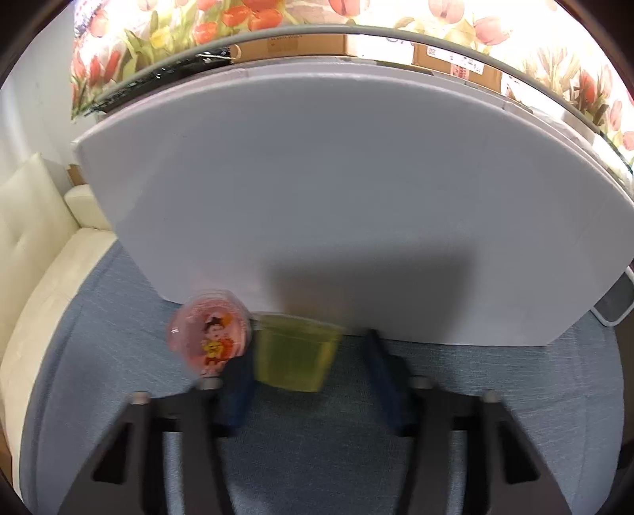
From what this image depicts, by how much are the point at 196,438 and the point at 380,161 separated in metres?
0.09

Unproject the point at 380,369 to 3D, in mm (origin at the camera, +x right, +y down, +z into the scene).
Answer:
(27, 38, 90)

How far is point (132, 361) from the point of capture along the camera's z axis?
118 mm

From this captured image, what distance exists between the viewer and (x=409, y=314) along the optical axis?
103mm

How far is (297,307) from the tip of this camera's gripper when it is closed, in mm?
27

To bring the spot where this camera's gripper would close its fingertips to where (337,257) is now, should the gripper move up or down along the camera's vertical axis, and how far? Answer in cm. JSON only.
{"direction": "up", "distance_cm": 4.2}

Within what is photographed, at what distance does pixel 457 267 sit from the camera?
0.07 meters

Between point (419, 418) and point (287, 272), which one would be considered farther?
point (287, 272)

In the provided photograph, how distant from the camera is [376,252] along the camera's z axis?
75 millimetres

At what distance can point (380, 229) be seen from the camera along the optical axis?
68 mm

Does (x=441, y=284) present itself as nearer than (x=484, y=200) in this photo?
No

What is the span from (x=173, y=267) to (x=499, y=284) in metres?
0.15

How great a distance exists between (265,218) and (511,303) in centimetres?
10.9

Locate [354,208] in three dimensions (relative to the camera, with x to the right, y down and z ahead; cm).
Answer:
(1.1, -1.8, 6.3)

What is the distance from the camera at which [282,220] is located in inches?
2.82

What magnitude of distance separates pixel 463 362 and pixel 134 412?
0.520ft

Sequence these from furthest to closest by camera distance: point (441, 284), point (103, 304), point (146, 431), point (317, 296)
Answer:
point (103, 304) > point (317, 296) > point (441, 284) > point (146, 431)

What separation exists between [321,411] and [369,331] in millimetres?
46

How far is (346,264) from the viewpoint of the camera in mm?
82

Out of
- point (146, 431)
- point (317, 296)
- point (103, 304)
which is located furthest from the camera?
point (103, 304)

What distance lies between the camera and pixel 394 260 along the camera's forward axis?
0.08 meters

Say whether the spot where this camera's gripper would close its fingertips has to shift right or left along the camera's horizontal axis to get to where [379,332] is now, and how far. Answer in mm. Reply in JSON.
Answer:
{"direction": "right", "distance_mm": 34}

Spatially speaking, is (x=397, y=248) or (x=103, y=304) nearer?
(x=397, y=248)

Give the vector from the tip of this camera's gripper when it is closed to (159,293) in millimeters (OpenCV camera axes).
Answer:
(-104, -23, 11)

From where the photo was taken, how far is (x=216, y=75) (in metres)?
0.15

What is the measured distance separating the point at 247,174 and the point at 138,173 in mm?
44

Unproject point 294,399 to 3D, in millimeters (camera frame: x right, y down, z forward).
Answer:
(-9, 63, 111)
